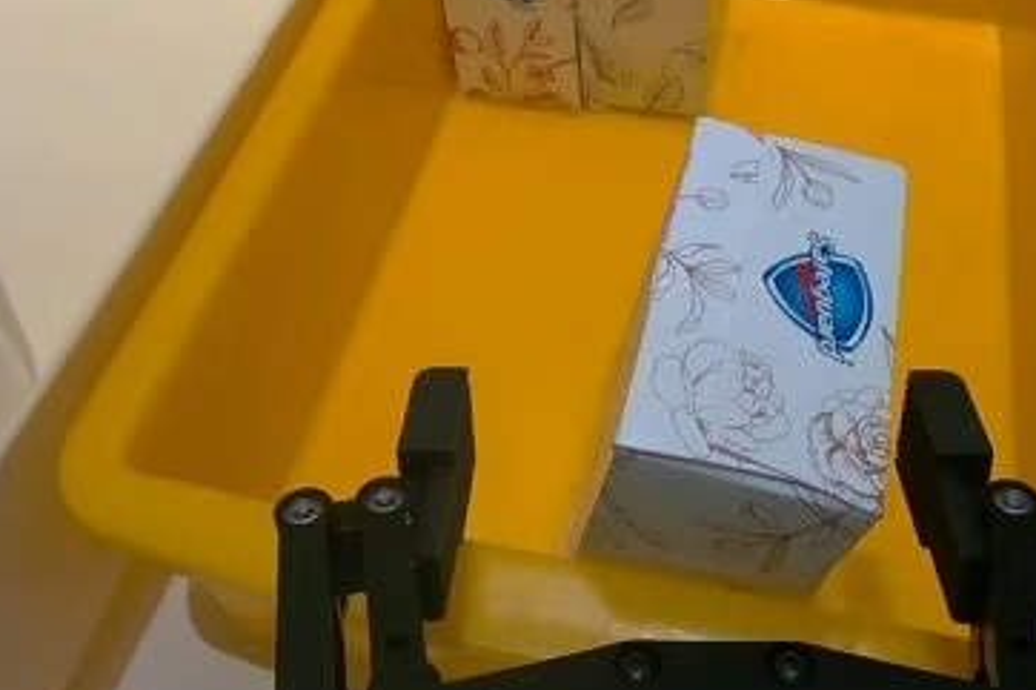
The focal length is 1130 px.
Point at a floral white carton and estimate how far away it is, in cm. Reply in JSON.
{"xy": [745, 476], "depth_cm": 14.2}
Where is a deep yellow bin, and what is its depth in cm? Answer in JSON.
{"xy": [922, 12], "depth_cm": 34.9}
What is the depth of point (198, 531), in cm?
16.9
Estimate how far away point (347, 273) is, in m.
0.26
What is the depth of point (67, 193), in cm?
30.7
